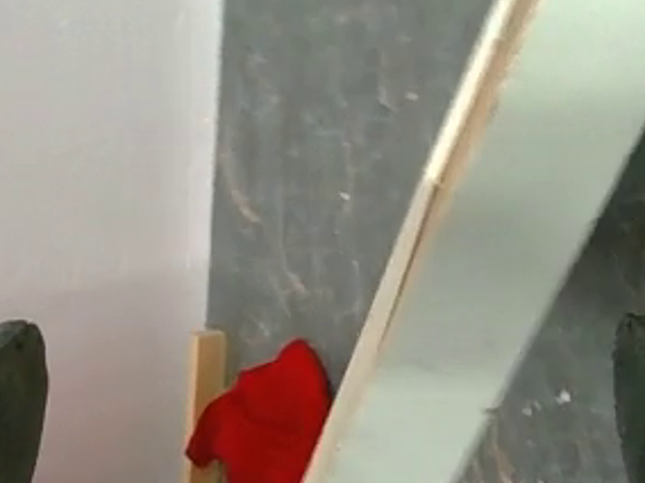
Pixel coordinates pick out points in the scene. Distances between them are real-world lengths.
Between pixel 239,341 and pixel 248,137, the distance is 0.139 metres.
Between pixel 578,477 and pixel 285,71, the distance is 0.311 metres.
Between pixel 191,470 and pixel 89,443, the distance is 0.077 metres.
